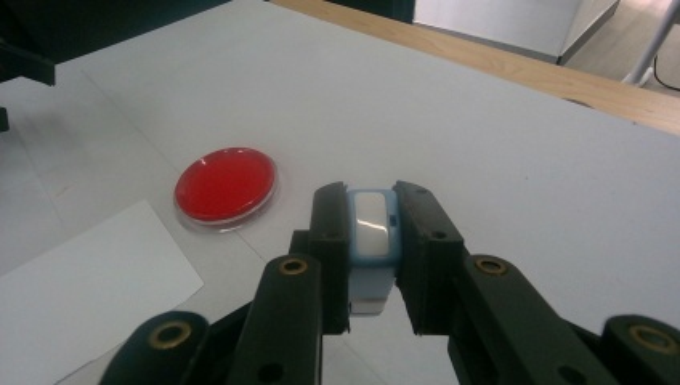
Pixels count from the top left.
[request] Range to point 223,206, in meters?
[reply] Approximately 0.251 meters.
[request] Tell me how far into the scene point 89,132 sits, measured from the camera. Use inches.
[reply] I'd say 14.0 inches.
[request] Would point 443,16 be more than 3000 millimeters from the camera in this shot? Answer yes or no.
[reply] No
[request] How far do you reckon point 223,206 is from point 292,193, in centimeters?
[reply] That's roughly 5.2 centimeters.
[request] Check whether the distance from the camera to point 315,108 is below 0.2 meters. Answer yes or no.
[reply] No
